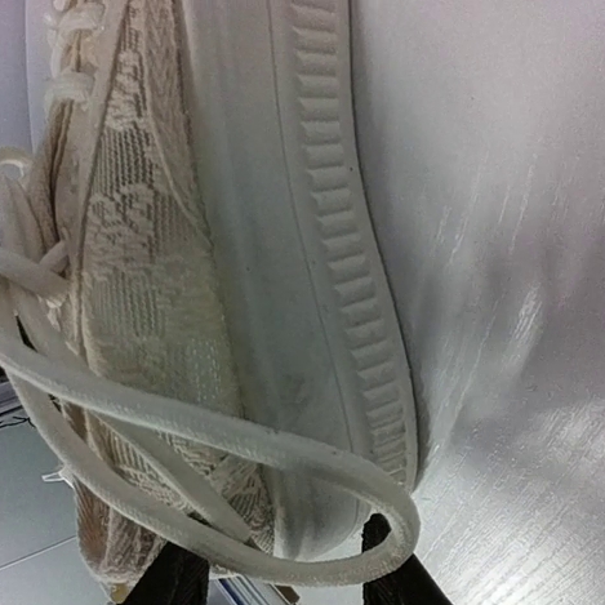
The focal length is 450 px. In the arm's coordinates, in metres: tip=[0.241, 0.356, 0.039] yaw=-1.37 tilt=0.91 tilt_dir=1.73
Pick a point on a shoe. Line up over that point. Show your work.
Shoe: at (210, 369)
Spot straight below the gripper: (295, 531)
Error right in the picture ≈ -0.014 m
Error up in the picture ≈ 0.043 m
Picture right, in the arm's axes = (cos(yaw), sin(yaw)) = (cos(-1.37), sin(-1.37)) = (0.199, -0.980)
Picture up, in the arm's axes = (-sin(yaw), cos(yaw)) = (0.980, 0.199)
Move = error right * picture right + error up * picture up = -0.014 * (0.199, -0.980) + 0.043 * (0.980, 0.199) = (0.039, 0.022) m
Goal = tip + move = (0.241, 0.356) + (0.039, 0.022) = (0.280, 0.378) m
Length of the move = sqrt(0.039^2 + 0.022^2) = 0.045 m
Lined up already (within 0.02 m)? 0.045 >= 0.02, so no
